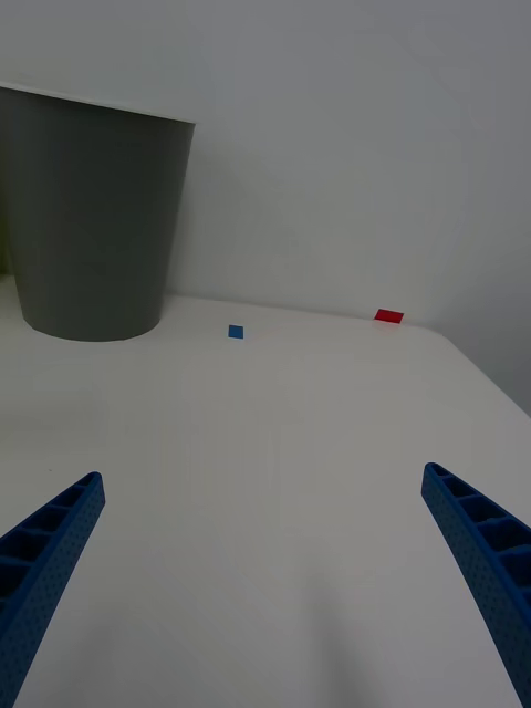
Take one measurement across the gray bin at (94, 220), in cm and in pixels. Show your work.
Physical size: about 22.9 cm
Opposite edges: (56, 336), (97, 105)
Size in pixels = sqrt((97 - 56)^2 + (336 - 105)^2) = 235 px
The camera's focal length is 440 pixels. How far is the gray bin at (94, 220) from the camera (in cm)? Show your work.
Distance from the camera = focal length * physical size / size in pixels = 440 * 22.9 / 235 = 42.9 cm
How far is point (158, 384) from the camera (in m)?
0.415
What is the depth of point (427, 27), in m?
0.501
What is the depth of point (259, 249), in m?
0.620
